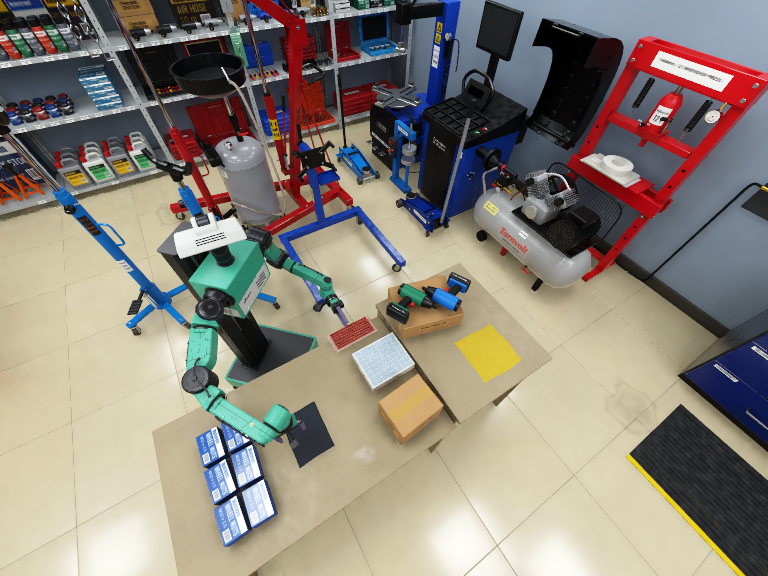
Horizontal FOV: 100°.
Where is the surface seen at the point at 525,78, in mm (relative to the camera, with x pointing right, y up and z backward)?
(1267, 1875, -2888)

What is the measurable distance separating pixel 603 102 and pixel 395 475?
118.38 inches

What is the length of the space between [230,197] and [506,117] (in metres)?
2.38

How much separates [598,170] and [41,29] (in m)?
4.18

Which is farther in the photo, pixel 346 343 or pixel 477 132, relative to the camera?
pixel 477 132

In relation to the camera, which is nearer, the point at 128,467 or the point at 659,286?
the point at 128,467

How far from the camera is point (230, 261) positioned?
1236mm

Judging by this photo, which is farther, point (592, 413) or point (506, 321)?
point (592, 413)

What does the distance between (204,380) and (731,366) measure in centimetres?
271.9

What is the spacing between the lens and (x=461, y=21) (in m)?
3.21

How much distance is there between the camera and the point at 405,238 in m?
2.98

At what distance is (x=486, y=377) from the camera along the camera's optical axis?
1.41 metres

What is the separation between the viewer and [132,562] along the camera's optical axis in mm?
1586

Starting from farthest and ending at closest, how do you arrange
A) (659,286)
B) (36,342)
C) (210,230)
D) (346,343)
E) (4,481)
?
1. (659,286)
2. (36,342)
3. (4,481)
4. (346,343)
5. (210,230)

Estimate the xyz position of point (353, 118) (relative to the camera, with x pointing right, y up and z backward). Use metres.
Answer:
(-0.389, 2.164, -4.119)

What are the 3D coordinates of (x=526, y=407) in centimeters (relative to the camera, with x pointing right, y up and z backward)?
(92.0, -77.1, -208.2)

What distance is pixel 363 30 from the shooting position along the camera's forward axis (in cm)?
373.2

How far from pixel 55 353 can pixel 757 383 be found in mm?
4362

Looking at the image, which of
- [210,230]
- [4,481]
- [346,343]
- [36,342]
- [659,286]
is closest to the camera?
[210,230]

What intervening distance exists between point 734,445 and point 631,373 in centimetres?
62.5

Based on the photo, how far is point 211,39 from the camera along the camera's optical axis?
10.182ft

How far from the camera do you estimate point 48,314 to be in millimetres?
2407

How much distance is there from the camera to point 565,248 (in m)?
2.20
